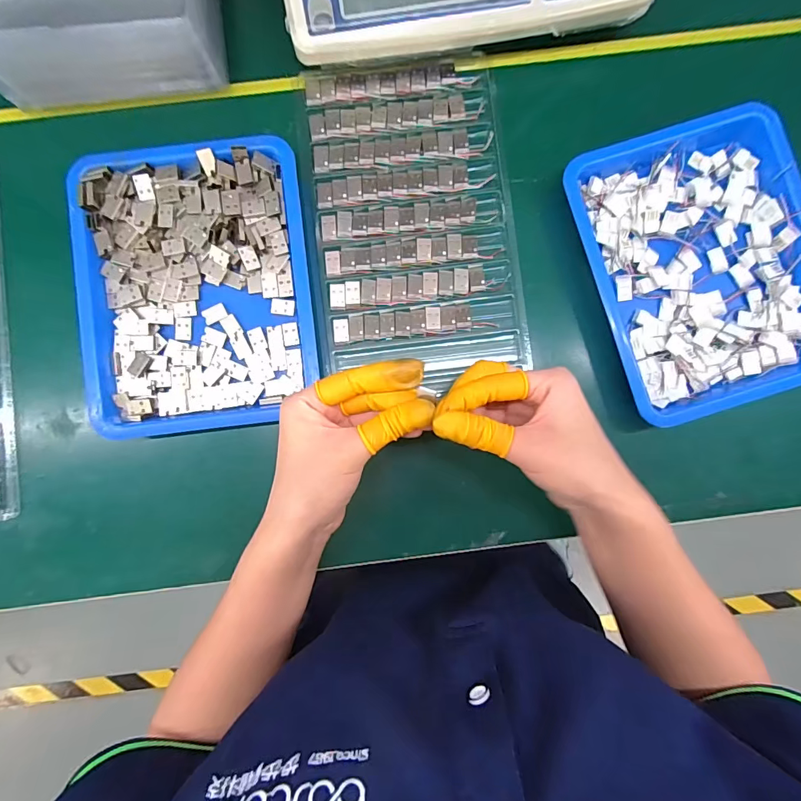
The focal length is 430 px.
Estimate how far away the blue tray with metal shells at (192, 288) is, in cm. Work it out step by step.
Endpoints: (178, 145), (211, 430)
Actual size ≈ 22.2 cm
Size in the image = √((211 − 178)² + (430 − 145)²) = 287 px
Depth = focal length × actual size / size in the image = 430 × 22.2 / 287 = 33.3 cm
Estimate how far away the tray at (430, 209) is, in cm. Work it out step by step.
Endpoints: (407, 68), (432, 390)
Actual size ≈ 26.1 cm
Size in the image = √((432 − 407)² + (390 − 68)²) = 323 px
Depth = focal length × actual size / size in the image = 430 × 26.1 / 323 = 34.7 cm
